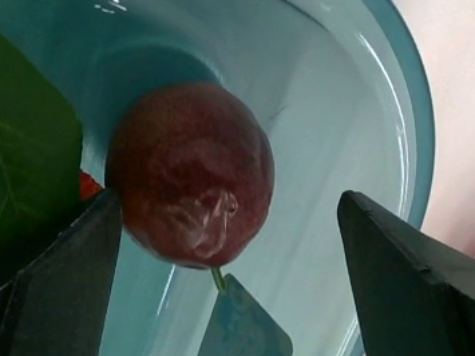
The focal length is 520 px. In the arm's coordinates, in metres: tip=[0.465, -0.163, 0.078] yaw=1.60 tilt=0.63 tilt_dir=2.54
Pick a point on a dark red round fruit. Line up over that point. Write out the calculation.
Dark red round fruit: pixel (189, 154)
Where the gripper would land: (219, 191)
Gap right in the picture: about -0.007 m
Gap up in the picture: about 0.010 m
Picture right, in the arm's axes = (cos(yaw), sin(yaw)) = (cos(1.60), sin(1.60)) = (-0.029, 1.000)
Picture up, in the arm's axes = (-sin(yaw), cos(yaw)) = (-1.000, -0.029)
Move = gap right * picture right + gap up * picture up = -0.007 * (-0.029, 1.000) + 0.010 * (-1.000, -0.029) = (-0.010, -0.007) m
New position = tip + move = (0.465, -0.163) + (-0.010, -0.007) = (0.455, -0.170) m
Distance to move = sqrt((-0.010)^2 + (-0.007)^2) = 0.012 m
Already lined up (within 0.02 m)? 0.012 < 0.02, so yes
